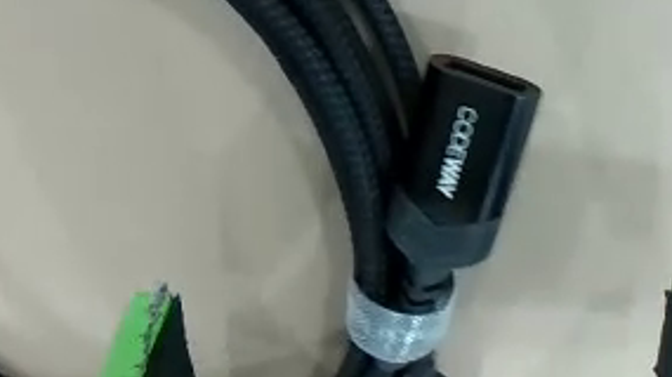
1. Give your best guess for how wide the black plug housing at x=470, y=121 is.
That'd be about 1.7 centimeters.
